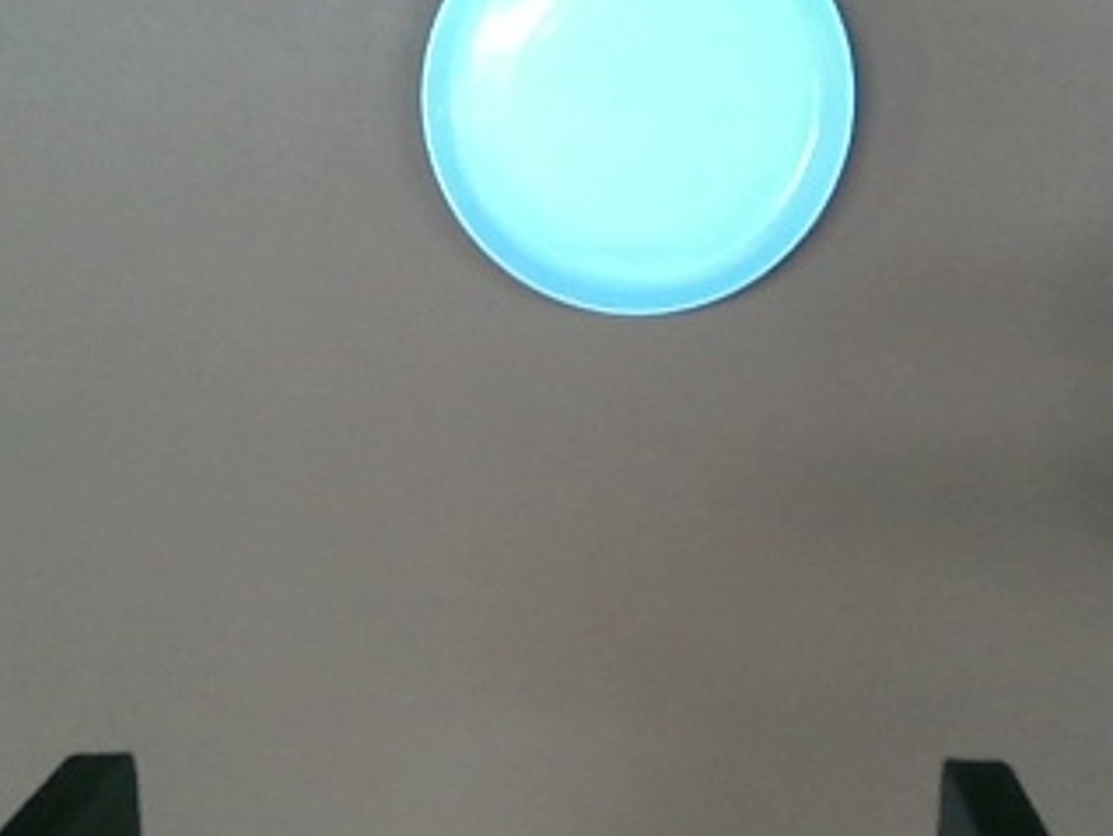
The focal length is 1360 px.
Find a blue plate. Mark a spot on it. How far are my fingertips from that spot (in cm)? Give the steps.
Where the fingertips would meet: pixel (538, 835), depth ≈ 16.4 cm
Blue plate: pixel (638, 61), depth ≈ 59.0 cm
Ahead = object depth − fingertip depth = 59.0 − 16.4 = 42.6 cm
Right of the fingertips ≈ 1.7 cm
Down from the fingertips ≈ -17.6 cm
Straight-line distance = √(ahead² + right² + down²) = √(42.6² + 1.7² + (-17.6)²) = 46.1 cm
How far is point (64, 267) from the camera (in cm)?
62.5
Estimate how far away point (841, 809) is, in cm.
64.7
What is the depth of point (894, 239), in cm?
60.3
